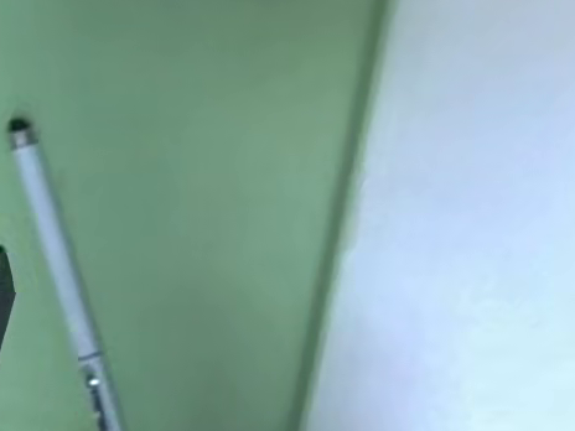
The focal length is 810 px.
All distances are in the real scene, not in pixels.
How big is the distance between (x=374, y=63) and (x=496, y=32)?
0.043 metres

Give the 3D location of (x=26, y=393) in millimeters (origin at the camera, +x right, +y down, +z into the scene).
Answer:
(-105, 71, 312)

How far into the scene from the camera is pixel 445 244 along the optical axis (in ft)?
0.990

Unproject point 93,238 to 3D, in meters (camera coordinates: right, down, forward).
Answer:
(-0.074, 0.009, 0.305)

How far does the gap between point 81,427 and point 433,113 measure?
182mm

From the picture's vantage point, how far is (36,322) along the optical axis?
309 mm

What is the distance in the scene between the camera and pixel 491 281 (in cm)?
30.2

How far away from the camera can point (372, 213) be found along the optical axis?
30.2 centimetres

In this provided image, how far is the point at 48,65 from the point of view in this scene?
29.9 centimetres

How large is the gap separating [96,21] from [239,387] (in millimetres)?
146

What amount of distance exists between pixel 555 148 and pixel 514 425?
0.105 meters

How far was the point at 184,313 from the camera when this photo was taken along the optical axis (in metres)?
0.306

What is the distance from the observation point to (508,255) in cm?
30.1

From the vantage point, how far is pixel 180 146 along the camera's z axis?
300mm

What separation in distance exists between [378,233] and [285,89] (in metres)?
0.062

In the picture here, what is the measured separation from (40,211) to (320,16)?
12.5 cm

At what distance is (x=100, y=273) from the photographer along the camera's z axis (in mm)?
306

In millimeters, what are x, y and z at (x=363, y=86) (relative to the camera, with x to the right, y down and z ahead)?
(27, -45, 296)
